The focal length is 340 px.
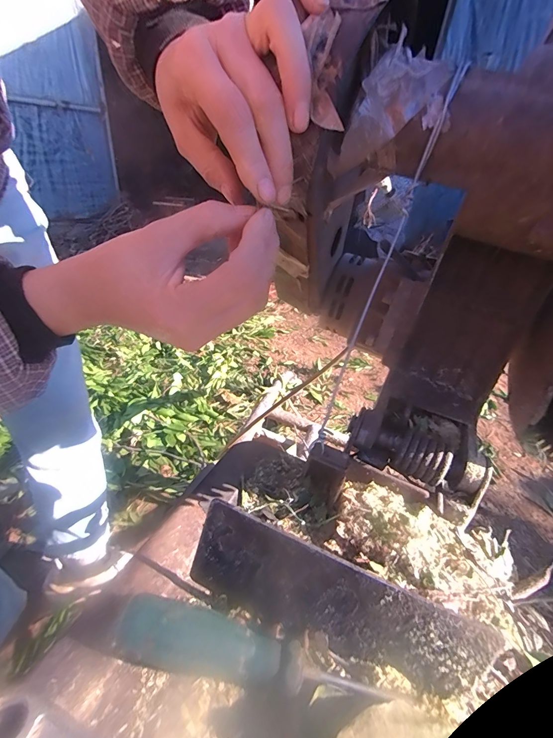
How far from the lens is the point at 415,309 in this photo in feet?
0.989

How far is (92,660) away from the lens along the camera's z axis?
0.555ft

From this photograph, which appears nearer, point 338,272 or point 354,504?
point 354,504

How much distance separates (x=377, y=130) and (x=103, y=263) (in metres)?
0.180

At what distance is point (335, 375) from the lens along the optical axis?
1.589 metres

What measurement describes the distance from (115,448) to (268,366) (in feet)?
2.407

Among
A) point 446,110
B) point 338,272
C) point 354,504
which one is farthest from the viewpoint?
point 338,272

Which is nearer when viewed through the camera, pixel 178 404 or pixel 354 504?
pixel 354 504

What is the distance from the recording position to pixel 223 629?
0.174 metres

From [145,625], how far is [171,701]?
0.037m

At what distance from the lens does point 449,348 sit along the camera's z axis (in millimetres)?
342

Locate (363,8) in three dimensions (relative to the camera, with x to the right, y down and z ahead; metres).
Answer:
(0.043, -0.178, 0.171)

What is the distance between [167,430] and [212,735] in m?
1.100

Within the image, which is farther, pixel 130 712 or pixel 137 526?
pixel 137 526

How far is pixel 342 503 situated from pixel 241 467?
0.319 ft

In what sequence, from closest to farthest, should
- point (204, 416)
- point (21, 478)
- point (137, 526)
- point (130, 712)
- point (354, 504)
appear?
point (130, 712) → point (354, 504) → point (137, 526) → point (21, 478) → point (204, 416)

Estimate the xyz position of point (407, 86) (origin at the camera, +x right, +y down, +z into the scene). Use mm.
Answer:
(77, -166, 203)

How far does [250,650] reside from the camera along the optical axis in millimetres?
171

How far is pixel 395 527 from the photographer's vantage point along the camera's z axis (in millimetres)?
255

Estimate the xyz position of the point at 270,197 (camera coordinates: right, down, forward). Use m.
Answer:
(-0.003, -0.095, 0.192)

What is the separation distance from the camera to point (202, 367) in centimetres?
151.6

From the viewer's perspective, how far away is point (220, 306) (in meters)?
0.190

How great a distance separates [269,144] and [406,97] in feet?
0.305
